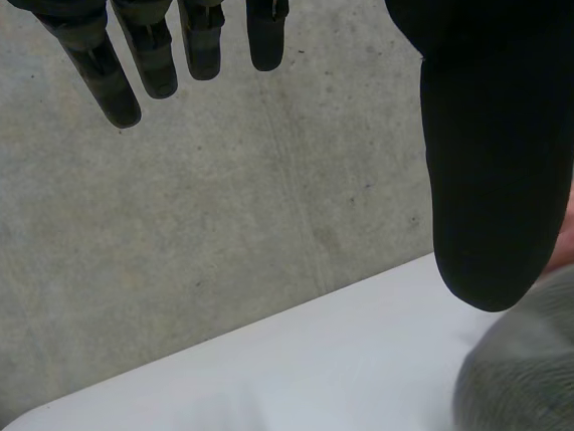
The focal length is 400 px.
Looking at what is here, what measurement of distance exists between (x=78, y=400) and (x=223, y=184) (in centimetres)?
40.9

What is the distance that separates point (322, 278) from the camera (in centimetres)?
72.9

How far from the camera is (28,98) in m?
0.57

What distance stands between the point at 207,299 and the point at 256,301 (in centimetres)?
8.7

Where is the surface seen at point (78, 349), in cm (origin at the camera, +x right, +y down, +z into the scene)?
(-33.7, 21.7, 62.8)

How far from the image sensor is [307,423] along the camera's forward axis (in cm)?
44.4

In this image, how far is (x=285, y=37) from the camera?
26.00 inches

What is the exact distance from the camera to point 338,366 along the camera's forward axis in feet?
1.73

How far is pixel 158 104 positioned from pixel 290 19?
0.858 feet

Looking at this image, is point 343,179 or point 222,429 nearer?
point 222,429

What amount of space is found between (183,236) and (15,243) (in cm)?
24.8

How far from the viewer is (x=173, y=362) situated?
0.64 m

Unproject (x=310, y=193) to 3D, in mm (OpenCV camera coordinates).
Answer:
(41, -39, 703)

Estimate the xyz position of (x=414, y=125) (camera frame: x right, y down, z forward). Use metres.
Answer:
(0.240, -0.170, 0.745)

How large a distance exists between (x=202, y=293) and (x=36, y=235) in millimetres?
271

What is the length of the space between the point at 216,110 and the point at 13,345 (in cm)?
48.8

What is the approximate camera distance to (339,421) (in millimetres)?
435

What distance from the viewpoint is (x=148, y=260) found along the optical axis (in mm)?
642

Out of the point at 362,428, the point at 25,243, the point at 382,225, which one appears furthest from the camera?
the point at 382,225

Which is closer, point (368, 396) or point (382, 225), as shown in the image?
point (368, 396)

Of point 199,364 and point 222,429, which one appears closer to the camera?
point 222,429

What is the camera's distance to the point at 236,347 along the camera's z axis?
2.083 ft

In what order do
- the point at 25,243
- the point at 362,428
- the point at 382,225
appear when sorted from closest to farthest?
the point at 362,428 < the point at 25,243 < the point at 382,225
